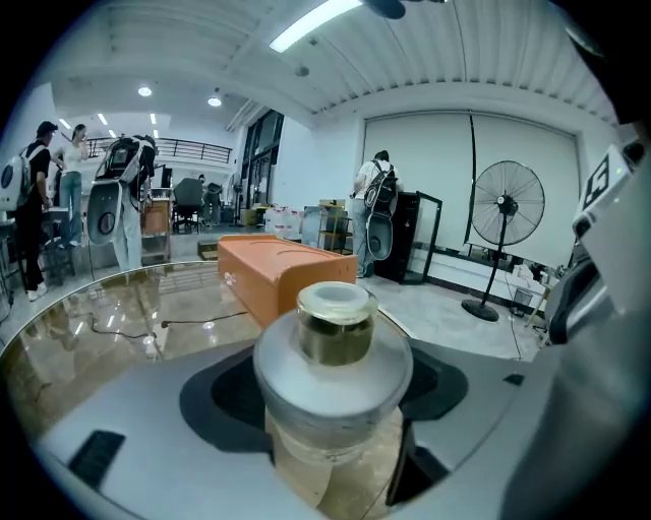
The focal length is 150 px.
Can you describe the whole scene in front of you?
A clear, rounded object with a gold-coloured neck and a pale top is held close in front of the gripper, with an orange object on a shiny round table behind it. Beyond the table is a bright, white-walled room where several people stand, some wearing backpacks. A tall black fan stands on the right in front of pale blinds.
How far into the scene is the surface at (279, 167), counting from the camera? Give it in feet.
12
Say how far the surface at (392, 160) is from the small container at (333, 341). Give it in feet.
9
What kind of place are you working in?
You are indoors in a large, bright room with white walls, like an office or workshop.
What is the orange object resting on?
The orange object is on the shiny round table.
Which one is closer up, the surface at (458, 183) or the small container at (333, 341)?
small container at (333, 341)
